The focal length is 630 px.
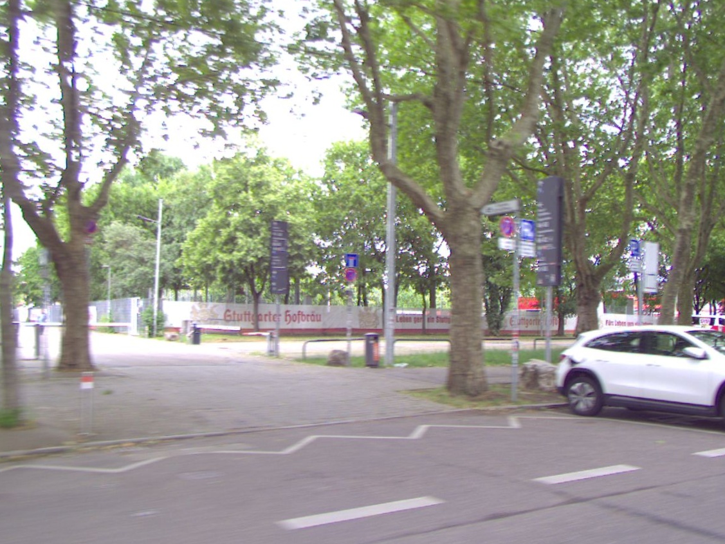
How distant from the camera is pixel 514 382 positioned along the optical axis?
15861 millimetres

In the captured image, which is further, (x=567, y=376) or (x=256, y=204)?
(x=256, y=204)

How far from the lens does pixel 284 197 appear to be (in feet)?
132

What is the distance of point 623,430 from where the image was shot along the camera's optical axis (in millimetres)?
9451

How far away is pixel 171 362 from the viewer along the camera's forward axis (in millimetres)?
18460

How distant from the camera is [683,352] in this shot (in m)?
10.5

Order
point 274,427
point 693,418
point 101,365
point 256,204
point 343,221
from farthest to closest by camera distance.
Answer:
point 343,221 → point 256,204 → point 101,365 → point 693,418 → point 274,427

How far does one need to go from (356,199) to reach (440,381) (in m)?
31.4

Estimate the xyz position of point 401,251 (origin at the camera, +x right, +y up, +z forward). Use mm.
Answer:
(3037, 1538, 50936)

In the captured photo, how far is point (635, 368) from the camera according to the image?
11012 millimetres

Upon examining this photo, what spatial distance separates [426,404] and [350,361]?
26.5 feet

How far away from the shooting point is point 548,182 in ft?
55.6

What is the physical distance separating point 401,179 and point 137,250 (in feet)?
115

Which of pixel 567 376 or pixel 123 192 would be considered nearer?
pixel 567 376

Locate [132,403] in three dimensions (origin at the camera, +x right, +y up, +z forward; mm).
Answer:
(-4171, -2273, 11061)

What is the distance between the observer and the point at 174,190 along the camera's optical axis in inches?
2075

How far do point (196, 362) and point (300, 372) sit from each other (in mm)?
3780

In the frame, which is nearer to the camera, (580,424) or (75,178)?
(580,424)

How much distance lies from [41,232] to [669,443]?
46.9 ft

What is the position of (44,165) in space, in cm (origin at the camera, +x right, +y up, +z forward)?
(-1141, 367, 2222)

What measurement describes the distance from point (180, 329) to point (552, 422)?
3373 cm

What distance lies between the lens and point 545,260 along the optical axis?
55.1 feet

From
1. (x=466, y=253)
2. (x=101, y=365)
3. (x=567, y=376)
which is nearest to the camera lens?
(x=567, y=376)
